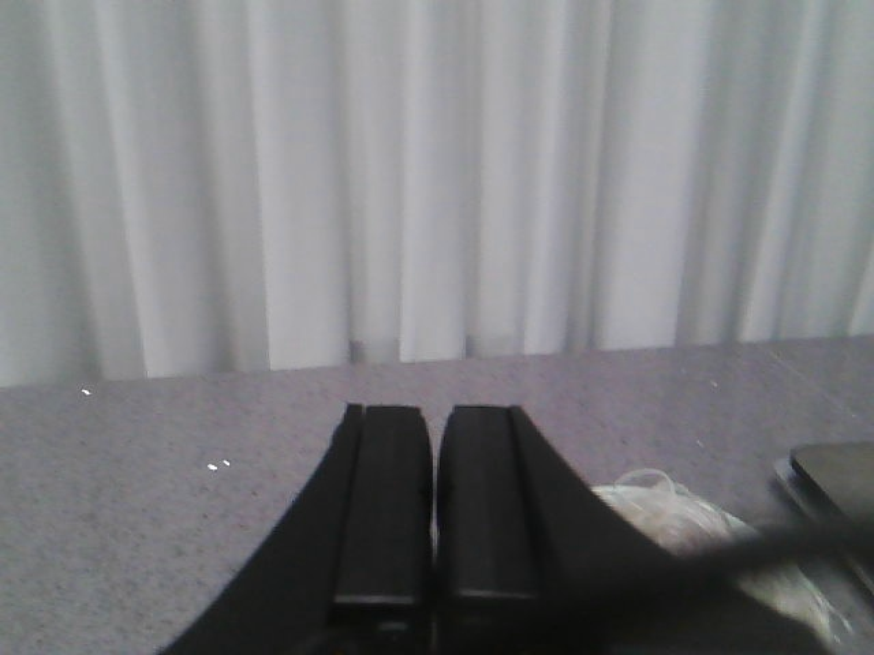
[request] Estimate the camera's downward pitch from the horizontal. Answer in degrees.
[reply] Roughly 22°
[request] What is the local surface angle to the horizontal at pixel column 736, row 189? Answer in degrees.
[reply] Roughly 89°
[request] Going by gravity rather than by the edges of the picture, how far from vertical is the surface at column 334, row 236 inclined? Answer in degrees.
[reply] Roughly 2°
